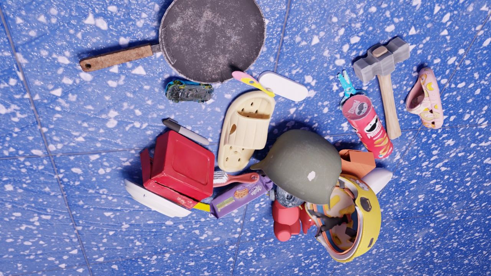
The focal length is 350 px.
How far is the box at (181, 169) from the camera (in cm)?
83.8
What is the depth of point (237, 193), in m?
0.950
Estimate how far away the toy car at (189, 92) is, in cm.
74.7
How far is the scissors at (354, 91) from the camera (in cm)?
86.7
